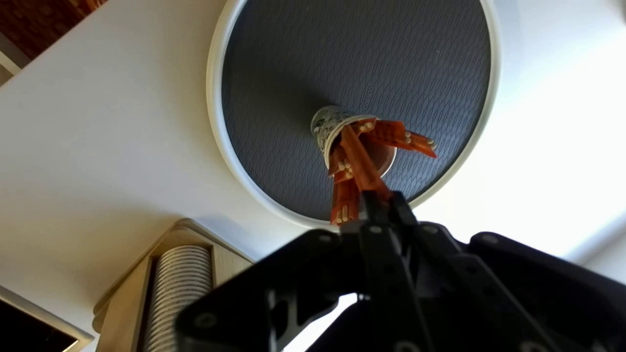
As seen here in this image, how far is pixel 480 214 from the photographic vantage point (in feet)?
2.387

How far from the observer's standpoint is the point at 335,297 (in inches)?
4.90

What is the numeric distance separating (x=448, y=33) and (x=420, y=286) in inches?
19.63

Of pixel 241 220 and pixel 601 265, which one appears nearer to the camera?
pixel 241 220

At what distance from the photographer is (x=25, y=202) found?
0.477 m

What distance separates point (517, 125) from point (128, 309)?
2.271ft

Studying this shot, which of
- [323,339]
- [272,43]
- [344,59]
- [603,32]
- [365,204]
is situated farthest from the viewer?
[603,32]

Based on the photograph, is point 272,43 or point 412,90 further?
point 412,90

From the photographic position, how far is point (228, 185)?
0.544 m

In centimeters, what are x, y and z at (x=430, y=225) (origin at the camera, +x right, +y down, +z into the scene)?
(4.2, 1.7, 13.0)

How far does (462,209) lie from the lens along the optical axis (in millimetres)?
706

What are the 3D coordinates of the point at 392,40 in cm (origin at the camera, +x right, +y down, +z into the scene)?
(10.9, -19.4, 50.8)

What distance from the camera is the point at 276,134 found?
515mm

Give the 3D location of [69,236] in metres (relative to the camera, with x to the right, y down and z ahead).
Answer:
(-0.350, 0.085, 0.511)

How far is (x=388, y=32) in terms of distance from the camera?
50.2 centimetres

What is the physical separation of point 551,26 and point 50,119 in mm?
758

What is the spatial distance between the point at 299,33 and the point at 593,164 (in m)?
0.697

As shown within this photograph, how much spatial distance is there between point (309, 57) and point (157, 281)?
365 mm

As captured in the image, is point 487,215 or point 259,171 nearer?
point 259,171

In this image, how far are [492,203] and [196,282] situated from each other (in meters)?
0.579

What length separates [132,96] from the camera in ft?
1.510

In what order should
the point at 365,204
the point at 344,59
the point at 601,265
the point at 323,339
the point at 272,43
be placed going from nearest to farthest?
the point at 323,339
the point at 365,204
the point at 272,43
the point at 344,59
the point at 601,265

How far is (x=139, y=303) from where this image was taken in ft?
1.442
